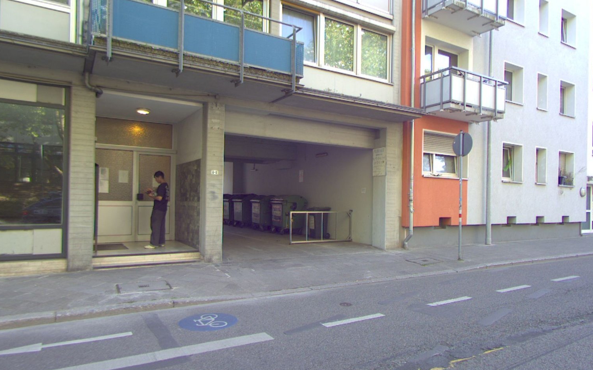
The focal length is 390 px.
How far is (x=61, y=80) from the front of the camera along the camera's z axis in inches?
278

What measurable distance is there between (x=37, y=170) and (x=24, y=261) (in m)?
14.1

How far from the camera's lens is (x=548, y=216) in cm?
1540

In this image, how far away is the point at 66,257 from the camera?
272 inches

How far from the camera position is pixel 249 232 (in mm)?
13688

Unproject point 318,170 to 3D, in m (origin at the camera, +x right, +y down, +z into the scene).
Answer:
(0.79, -0.52, 14.15)

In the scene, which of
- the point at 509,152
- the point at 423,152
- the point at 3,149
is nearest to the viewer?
the point at 423,152

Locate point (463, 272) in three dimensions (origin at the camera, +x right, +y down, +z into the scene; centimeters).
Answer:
(359, 181, 838)

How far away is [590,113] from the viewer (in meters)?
17.4

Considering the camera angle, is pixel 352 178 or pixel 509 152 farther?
pixel 509 152

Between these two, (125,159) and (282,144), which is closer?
(125,159)

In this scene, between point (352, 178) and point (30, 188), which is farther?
point (30, 188)

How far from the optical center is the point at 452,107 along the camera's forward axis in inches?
438

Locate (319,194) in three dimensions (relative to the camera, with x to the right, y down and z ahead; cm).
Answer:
(84, 34, 1401)

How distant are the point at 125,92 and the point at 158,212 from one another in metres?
2.69

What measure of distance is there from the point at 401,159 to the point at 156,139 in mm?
6871

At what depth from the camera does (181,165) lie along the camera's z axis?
33.7 ft

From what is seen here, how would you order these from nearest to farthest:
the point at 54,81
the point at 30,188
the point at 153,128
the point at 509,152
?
1. the point at 54,81
2. the point at 153,128
3. the point at 509,152
4. the point at 30,188

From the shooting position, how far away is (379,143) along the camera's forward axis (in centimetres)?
1127

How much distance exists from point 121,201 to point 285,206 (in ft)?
19.8

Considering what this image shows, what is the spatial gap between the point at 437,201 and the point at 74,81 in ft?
33.1

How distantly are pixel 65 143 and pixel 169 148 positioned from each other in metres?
3.48

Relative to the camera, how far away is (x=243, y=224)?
676 inches
